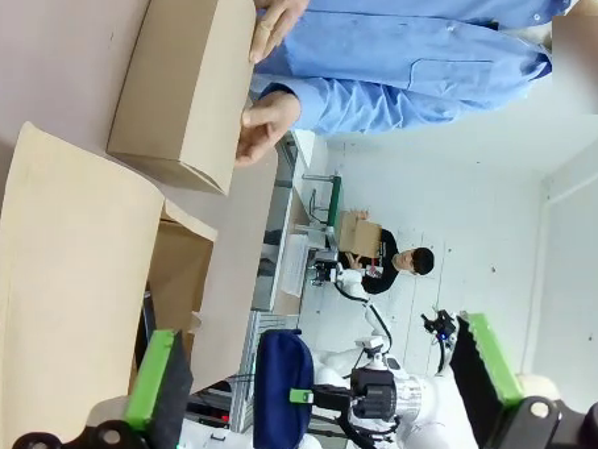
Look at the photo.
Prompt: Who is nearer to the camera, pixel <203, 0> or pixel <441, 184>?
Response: Pixel <203, 0>.

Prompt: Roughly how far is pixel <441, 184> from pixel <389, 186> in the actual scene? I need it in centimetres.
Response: They're about 43 cm apart.

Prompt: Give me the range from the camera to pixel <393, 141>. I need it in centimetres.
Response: 371 cm or so.

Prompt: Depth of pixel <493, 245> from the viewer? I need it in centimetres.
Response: The camera is 360 cm from pixel <493, 245>.

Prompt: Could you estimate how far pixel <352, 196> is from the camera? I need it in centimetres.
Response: 370 cm or so.

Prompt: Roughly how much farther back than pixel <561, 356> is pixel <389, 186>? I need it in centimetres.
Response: My estimate is 66 cm.

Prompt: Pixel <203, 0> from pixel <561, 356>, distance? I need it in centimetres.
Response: About 349 cm.

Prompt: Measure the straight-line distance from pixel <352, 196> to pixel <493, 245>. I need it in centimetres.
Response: Best guess: 120 cm.

